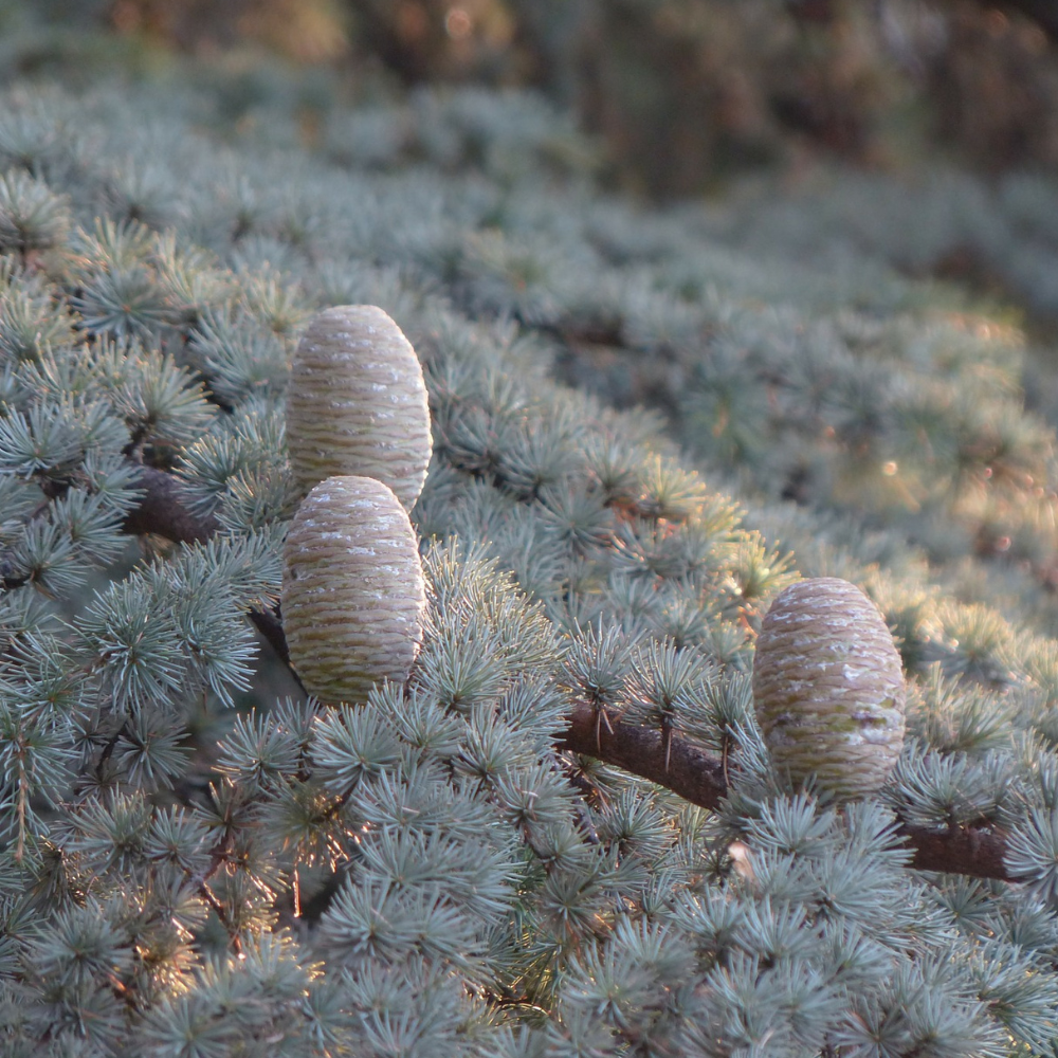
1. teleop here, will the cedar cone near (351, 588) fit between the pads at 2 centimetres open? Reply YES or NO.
NO
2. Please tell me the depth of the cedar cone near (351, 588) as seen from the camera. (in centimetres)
54.1
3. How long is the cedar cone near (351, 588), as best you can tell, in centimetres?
7.7
